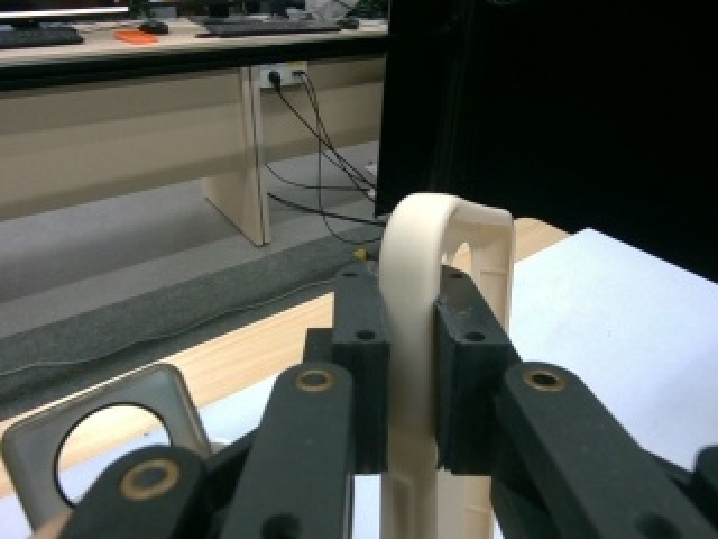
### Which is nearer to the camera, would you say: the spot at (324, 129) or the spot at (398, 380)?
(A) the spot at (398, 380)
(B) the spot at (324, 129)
(A)

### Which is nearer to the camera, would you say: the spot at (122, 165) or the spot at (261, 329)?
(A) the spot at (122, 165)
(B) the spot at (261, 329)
(B)

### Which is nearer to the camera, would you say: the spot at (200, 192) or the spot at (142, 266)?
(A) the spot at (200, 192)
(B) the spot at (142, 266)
(B)

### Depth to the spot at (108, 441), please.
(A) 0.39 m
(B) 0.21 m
(A)

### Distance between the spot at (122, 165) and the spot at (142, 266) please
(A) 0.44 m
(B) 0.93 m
(A)

